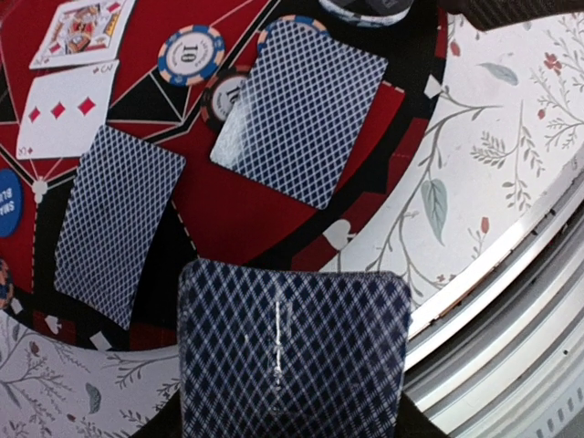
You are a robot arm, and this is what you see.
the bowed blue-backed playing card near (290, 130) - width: 0.061 metres.
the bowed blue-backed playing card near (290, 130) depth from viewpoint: 0.146 metres.
